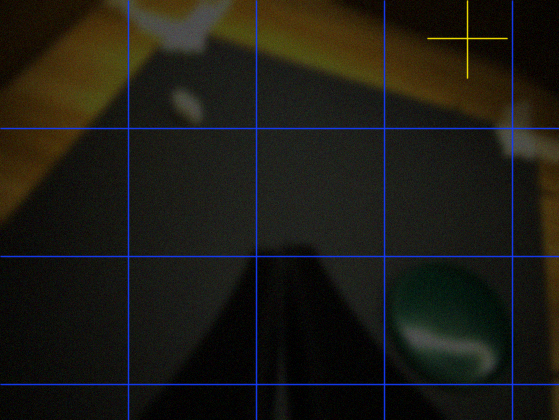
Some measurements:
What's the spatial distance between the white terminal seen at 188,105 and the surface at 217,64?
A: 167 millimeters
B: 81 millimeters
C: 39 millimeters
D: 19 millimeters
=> B
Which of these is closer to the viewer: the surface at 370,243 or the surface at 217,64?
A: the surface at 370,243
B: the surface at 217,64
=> A
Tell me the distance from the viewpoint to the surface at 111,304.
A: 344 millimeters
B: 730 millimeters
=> A
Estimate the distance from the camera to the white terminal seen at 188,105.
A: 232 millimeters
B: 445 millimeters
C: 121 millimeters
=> B
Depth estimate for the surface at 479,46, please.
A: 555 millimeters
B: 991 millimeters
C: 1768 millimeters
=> A
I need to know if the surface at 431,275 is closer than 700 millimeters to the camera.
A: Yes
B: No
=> A
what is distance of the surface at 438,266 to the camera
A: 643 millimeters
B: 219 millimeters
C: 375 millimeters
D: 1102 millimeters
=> C
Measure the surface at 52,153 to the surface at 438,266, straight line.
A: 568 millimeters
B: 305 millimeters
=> B
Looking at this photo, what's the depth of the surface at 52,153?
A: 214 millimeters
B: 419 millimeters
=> B
